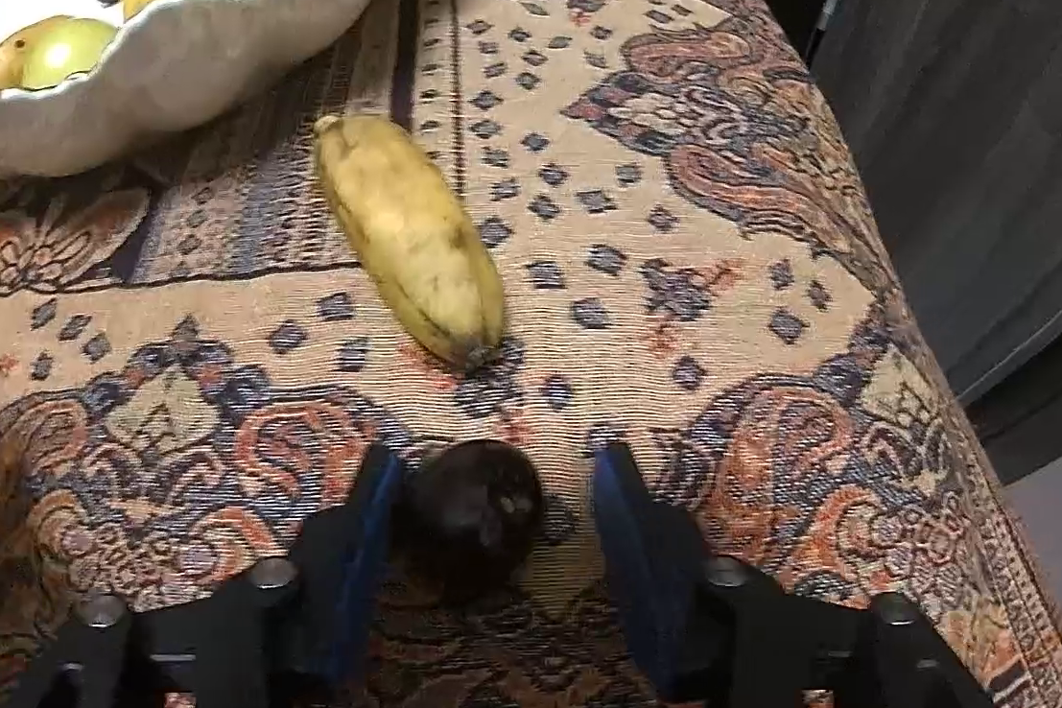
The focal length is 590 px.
Which is the more faraway one, the patterned cloth at pixel (159, 361) or the dark round fruit at pixel (468, 512)? Answer in a sentence. The patterned cloth is the farther one.
For a 4 cm opening, is the banana at pixel (399, 213) narrow enough? Yes
